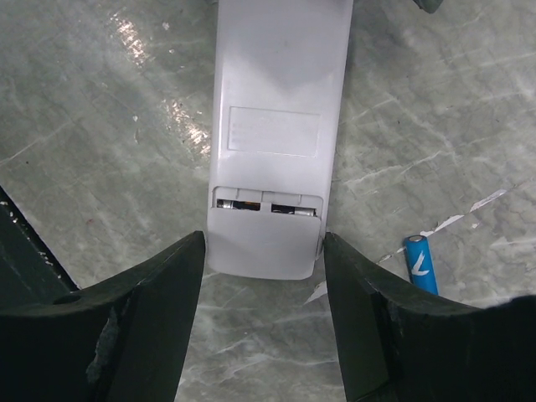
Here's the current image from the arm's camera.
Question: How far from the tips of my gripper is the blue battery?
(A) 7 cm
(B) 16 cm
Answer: (A) 7 cm

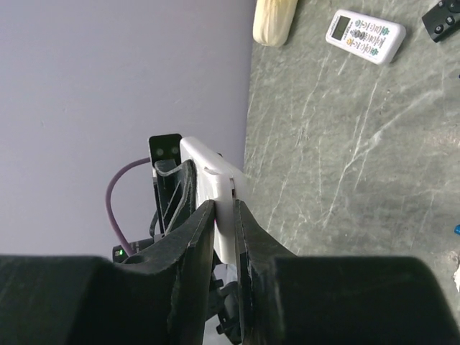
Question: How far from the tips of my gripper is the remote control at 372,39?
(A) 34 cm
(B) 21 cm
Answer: (A) 34 cm

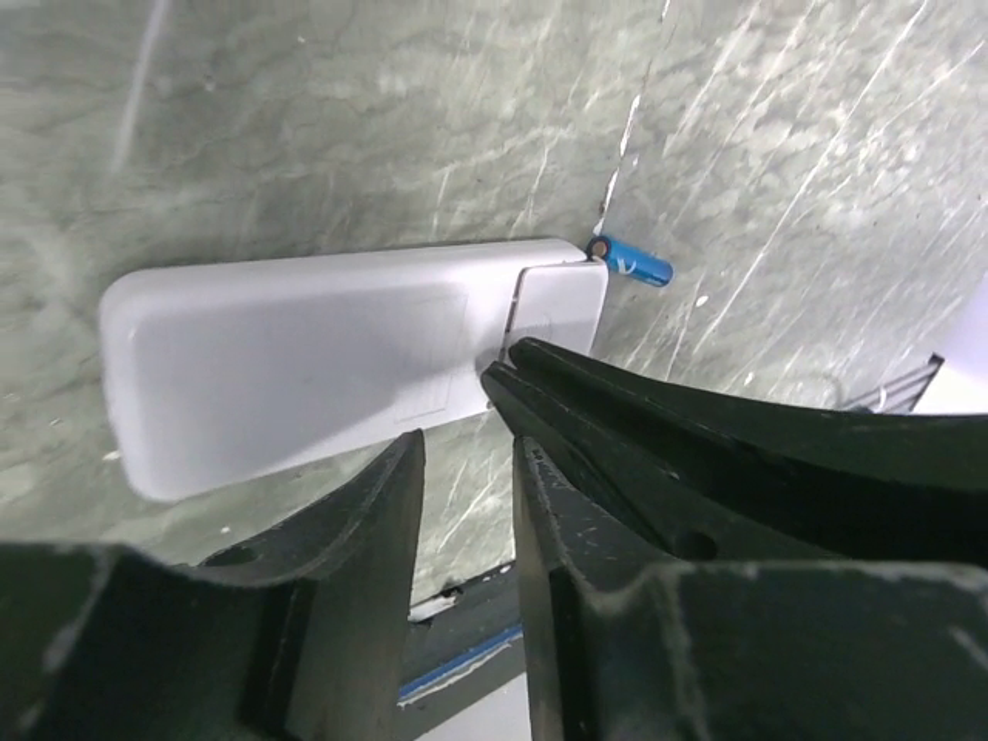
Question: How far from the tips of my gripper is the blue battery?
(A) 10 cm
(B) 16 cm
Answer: (A) 10 cm

